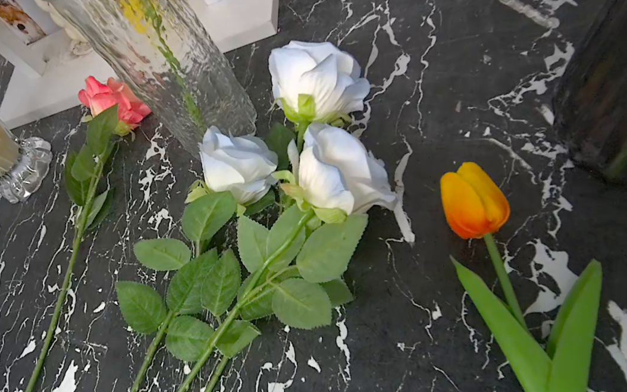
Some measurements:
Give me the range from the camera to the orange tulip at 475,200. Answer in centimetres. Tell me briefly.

The estimated depth of the orange tulip at 475,200 from the camera is 26.7 centimetres.

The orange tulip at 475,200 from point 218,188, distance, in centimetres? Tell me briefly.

The segment joining the orange tulip at 475,200 and point 218,188 has a length of 17.9 centimetres.

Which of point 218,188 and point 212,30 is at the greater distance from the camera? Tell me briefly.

For point 218,188 versus point 212,30, the deeper object is point 212,30.

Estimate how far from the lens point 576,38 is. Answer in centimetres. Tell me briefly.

Seen from the camera, point 576,38 lies at a depth of 33.2 centimetres.

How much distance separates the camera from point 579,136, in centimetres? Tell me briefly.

Point 579,136 sits 27.2 centimetres from the camera.

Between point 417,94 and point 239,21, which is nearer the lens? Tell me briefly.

Out of point 239,21 and point 417,94, closest to the camera is point 417,94.

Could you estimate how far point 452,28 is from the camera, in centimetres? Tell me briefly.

Looking through the camera, point 452,28 is about 37.0 centimetres away.

